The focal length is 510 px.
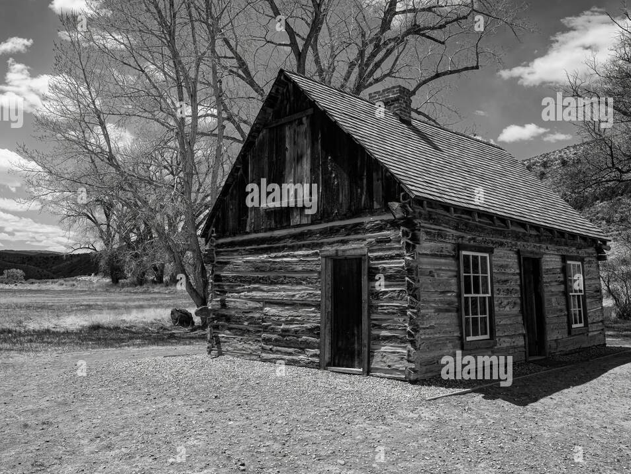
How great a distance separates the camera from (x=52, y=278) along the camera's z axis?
68.0 m

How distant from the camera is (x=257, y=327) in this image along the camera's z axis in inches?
517

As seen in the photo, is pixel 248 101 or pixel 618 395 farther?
pixel 248 101

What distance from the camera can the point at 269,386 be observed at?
995 cm

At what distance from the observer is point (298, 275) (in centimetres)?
1225

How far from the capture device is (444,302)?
35.8 feet

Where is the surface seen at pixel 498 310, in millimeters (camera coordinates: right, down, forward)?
(4381, 1759, 12586)

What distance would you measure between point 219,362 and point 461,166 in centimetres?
860

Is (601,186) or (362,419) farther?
(601,186)

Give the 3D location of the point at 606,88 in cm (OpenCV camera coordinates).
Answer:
(1424, -729, 2588)

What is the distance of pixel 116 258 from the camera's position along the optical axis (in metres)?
37.4

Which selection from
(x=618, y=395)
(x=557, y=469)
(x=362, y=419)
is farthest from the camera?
(x=618, y=395)

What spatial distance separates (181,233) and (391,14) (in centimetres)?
1517

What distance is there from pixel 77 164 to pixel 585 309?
19.4 m

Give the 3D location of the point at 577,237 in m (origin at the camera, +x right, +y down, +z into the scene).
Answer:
(7.91, 0.01, 16.00)

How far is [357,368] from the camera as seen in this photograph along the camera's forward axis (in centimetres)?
1098

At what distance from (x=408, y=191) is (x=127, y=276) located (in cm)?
4943

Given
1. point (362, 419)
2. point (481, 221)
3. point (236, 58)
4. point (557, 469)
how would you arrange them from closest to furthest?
point (557, 469) → point (362, 419) → point (481, 221) → point (236, 58)

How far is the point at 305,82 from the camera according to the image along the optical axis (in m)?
13.2

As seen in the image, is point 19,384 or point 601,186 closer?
point 19,384

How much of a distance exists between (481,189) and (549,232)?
2530mm

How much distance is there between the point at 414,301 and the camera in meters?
10.1

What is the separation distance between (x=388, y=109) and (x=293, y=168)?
463 cm
